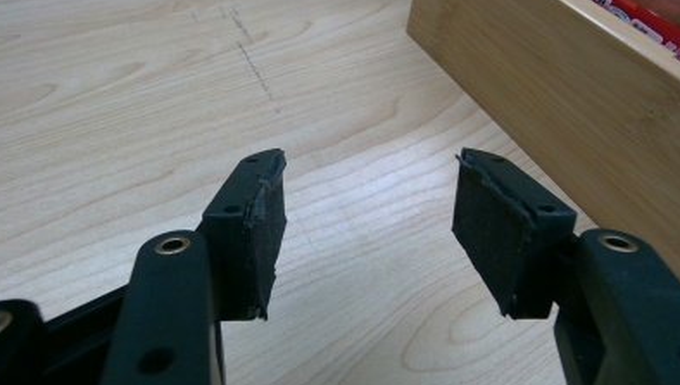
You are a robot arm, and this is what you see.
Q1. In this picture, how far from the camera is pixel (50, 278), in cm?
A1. 15.7 centimeters

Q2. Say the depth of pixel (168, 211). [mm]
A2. 177 millimeters

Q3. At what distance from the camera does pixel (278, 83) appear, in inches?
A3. 9.1 inches

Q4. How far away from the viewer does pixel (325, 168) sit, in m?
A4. 0.195 meters

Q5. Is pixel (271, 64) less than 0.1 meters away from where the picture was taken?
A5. No

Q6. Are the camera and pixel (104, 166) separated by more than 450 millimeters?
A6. No

